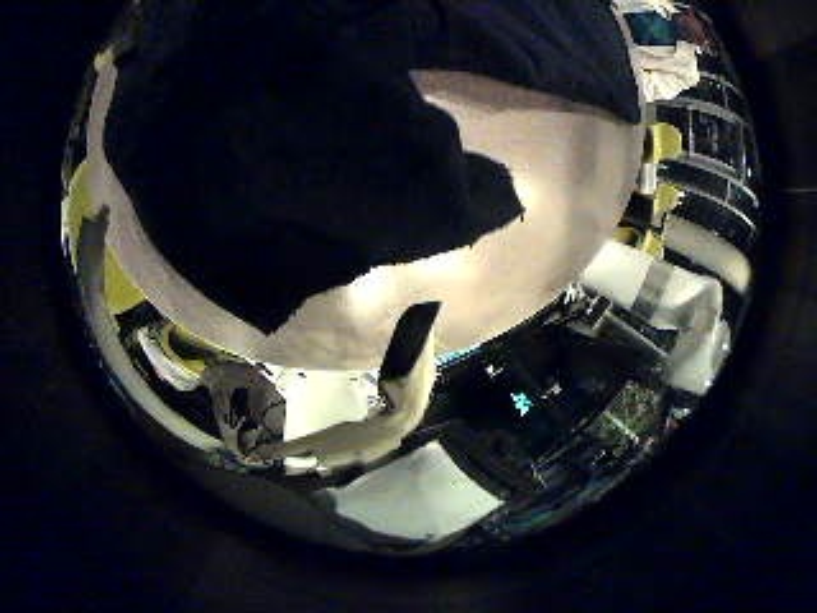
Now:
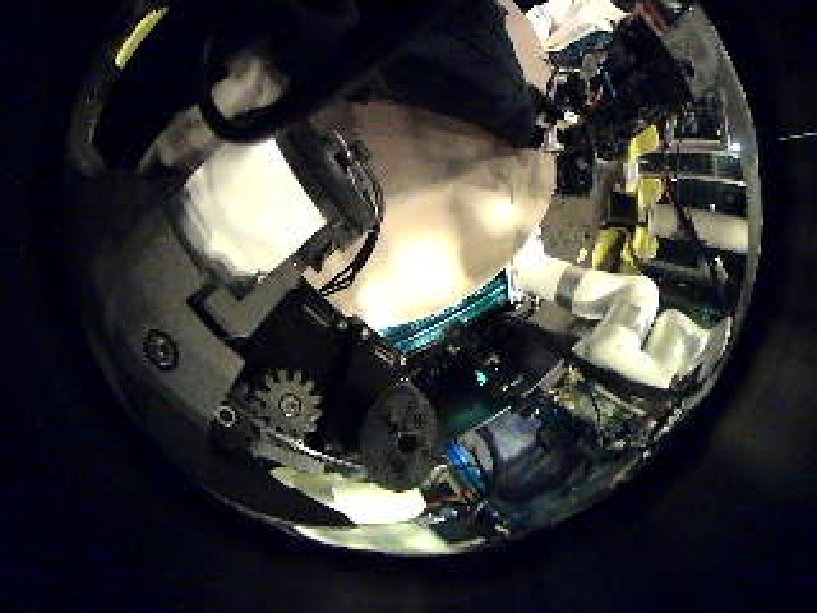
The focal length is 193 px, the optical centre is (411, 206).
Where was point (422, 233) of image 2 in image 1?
[525, 162]
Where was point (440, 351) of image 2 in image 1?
[471, 369]
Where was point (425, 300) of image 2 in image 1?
[494, 314]
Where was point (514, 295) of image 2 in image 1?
[572, 292]
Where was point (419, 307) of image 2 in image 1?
[481, 329]
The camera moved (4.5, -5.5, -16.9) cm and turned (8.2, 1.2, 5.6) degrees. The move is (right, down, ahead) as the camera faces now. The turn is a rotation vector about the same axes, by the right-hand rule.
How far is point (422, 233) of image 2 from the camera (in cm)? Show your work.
Same point in image 1: (525, 162)
Lens distortion: too large to triangulate
Estimated depth ≈ 27.2 cm
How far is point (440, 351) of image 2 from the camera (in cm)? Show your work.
Same point in image 1: (471, 369)
Lens distortion: too large to triangulate
Estimated depth ≈ 35.8 cm
